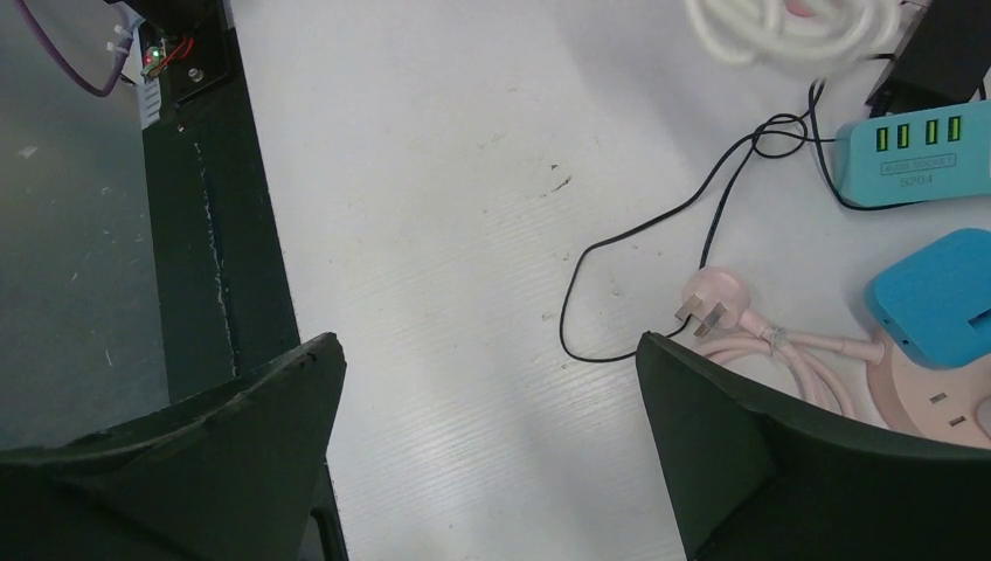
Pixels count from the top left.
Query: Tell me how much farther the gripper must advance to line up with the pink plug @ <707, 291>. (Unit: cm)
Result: ~10.3 cm.
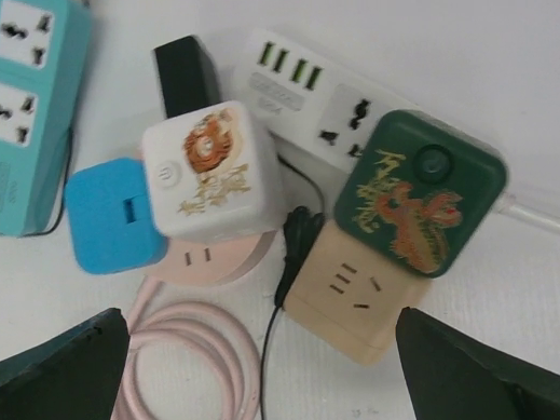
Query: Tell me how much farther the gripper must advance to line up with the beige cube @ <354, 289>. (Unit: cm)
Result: ~5.0 cm.
